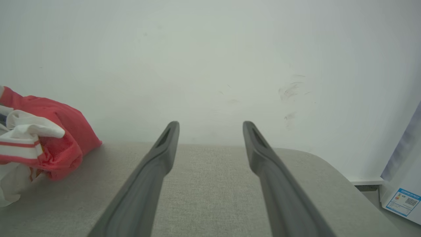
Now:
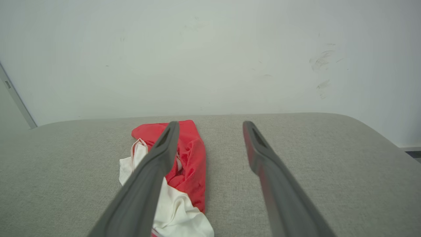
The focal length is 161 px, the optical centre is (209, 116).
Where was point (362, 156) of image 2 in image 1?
[337, 223]
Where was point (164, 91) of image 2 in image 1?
[112, 106]
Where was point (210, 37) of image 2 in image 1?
[173, 50]
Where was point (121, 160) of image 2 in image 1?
out of view
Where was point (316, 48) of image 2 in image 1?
[286, 78]
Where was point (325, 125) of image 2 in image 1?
[293, 171]
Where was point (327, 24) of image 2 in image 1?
[298, 55]
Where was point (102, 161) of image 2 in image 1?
out of view
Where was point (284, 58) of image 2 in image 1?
[253, 85]
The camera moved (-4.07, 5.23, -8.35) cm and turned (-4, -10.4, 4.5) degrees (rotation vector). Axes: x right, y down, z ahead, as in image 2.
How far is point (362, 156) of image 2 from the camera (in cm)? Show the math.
Same point in image 1: (337, 223)
Lens distortion: too large to triangulate
Depth by eye ≈ 27.7 cm
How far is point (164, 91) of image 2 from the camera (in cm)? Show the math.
Same point in image 1: (112, 106)
Lens distortion: small
Corrected for the turn = (112, 106) rotated by (4, 10.4, -4.5) degrees = (147, 102)
Disparity in x = 147 - 164 = -17 px
Pixels from centre = 147 - 209 = -62 px
Depth = (focal length * move right - pixels from centre * move ahead) / disparity = (161 * (-4.07) - (-62) * (-8.35)) / (-17) = (-655.27 - 517.7) / (-17) = -1172.97 / (-17) = 69.0 cm
